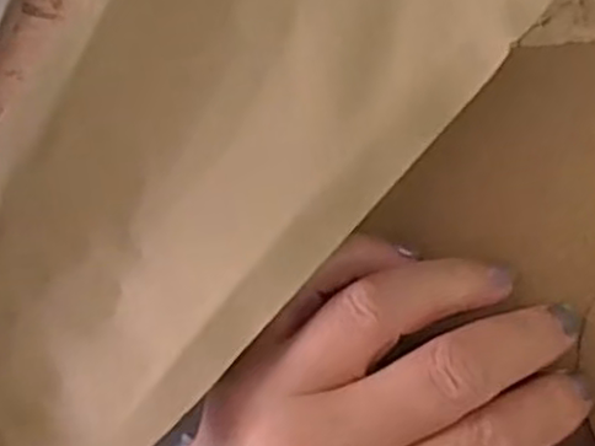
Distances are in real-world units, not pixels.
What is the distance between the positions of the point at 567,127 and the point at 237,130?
3.87 inches

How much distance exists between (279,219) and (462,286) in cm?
5.4

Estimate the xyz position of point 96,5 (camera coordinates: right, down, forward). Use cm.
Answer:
(-5.7, -6.2, 22.0)

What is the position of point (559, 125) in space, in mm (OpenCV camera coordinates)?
(78, -30, 237)

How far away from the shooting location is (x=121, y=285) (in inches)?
9.43

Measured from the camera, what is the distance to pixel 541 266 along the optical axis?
0.24 meters

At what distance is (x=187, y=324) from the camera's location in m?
0.22

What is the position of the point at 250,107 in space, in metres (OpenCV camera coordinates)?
(-0.013, -0.033, 0.222)

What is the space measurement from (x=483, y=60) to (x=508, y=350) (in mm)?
77

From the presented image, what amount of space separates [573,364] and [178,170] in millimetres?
129

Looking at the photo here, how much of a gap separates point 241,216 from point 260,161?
16 mm

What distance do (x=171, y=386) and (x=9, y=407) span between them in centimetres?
5.5

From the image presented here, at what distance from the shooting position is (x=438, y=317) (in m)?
0.22

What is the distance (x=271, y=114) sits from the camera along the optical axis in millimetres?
220

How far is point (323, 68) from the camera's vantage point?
21.8 cm

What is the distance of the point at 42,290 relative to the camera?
24.2 centimetres

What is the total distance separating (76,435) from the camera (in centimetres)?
23.9

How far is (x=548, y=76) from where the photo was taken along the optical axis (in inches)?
9.23
